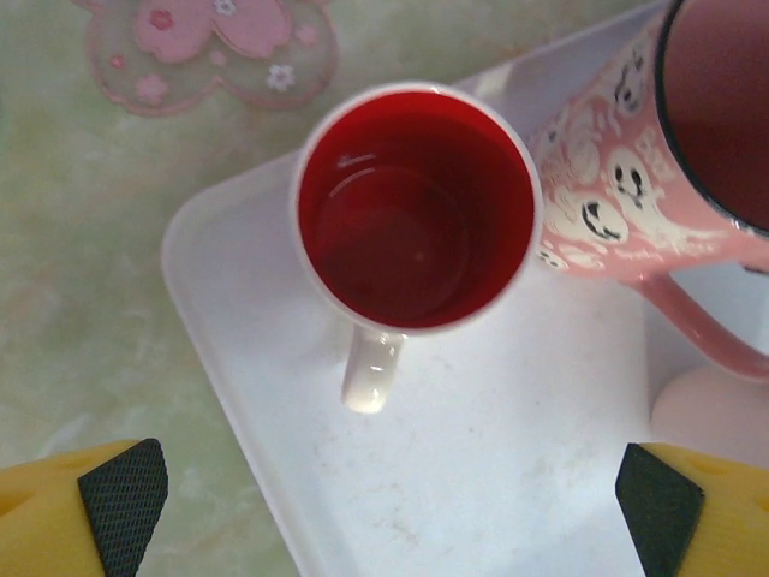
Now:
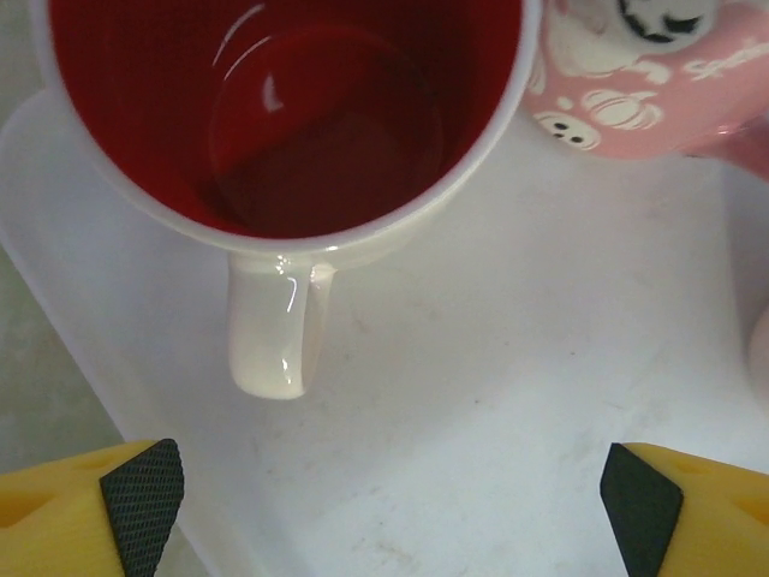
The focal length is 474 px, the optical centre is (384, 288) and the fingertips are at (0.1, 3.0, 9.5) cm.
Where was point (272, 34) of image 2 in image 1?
[372, 167]
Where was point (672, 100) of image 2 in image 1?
[609, 262]
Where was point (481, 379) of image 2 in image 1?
[475, 414]
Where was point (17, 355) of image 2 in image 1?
[153, 364]
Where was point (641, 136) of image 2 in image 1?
[592, 271]
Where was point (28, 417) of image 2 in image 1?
[155, 408]
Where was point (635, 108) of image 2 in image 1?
[588, 259]
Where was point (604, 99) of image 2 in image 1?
[572, 250]
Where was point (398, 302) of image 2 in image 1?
[426, 357]
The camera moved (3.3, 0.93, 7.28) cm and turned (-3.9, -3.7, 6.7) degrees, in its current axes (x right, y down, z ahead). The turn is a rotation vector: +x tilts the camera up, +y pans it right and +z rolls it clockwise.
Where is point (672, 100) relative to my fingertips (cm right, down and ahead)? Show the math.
In image 1: (609, 262)
Lens distortion: small
Without the rotation = (609, 262) rotated by (3.9, 3.7, -6.7) degrees = (643, 199)
Disparity in y = 199 - 100 = 99 px
Pixels from centre = 199 - 288 = -89 px
Depth = (focal length * move down - pixels from centre * move ahead) / disparity = (474 * 0.93 - (-89) * 7.28) / 99 = (440.82 - (-647.92)) / 99 = 1088.74 / 99 = 11.0 cm
Right of the camera = (x - centre x) * depth / focal length = (672 - 384) * 11.0 / 474 = 6.7 cm
Down from the camera = (y - centre y) * depth / focal length = (100 - 288) * 11.0 / 474 = -4.4 cm
From the fingertips = (right, down, depth) - fingertips = (6.7, -4.4, 11.0) - (0.1, 3.0, 9.5) = (6.6, -7.4, 1.5) cm
Is that point where the fingertips would close? no
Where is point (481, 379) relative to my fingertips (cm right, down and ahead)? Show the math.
In image 1: (475, 414)
Lens distortion: small
Without the rotation = (475, 414) rotated by (3.9, 3.7, -6.7) degrees = (518, 369)
Disparity in x = 518 - 481 = 37 px
Pixels from centre = 518 - 384 = 134 px
Depth = (focal length * move right - pixels from centre * move ahead) / disparity = (474 * 3.3 - 134 * 7.28) / 37 = (1564.2 - 975.52) / 37 = 588.68 / 37 = 15.9 cm
Right of the camera = (x - centre x) * depth / focal length = (481 - 384) * 15.9 / 474 = 3.3 cm
Down from the camera = (y - centre y) * depth / focal length = (379 - 288) * 15.9 / 474 = 3.1 cm
From the fingertips = (right, down, depth) - fingertips = (3.3, 3.1, 15.9) - (0.1, 3.0, 9.5) = (3.2, 0.1, 6.4) cm
Is that point where the fingertips would close? no
